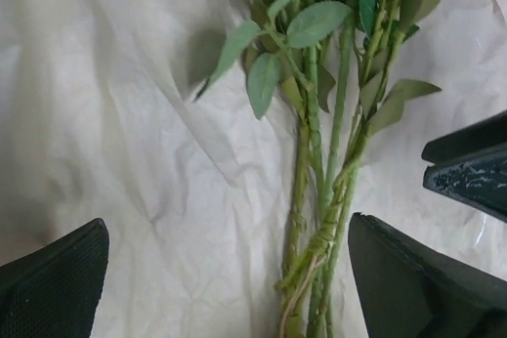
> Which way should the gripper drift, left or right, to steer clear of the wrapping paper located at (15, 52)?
right
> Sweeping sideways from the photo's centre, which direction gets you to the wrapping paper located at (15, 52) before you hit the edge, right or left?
left
